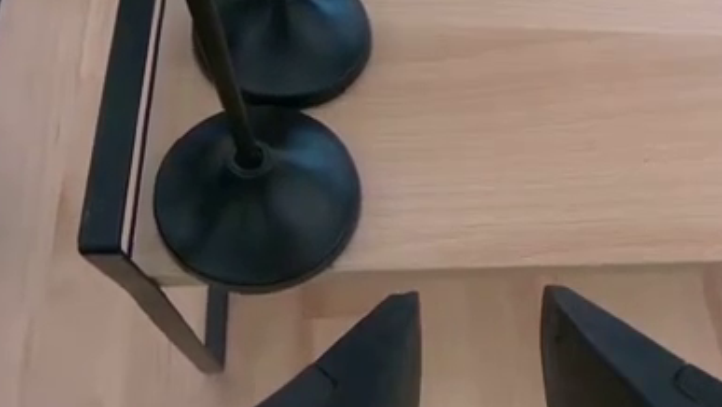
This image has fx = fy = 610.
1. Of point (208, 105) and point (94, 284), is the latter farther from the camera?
yep
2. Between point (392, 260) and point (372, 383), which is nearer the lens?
point (372, 383)
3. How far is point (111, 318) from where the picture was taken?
34.1 centimetres
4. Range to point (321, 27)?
22.9 centimetres
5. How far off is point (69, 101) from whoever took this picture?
39.5 centimetres
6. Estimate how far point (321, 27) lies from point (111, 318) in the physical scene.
20.7 centimetres
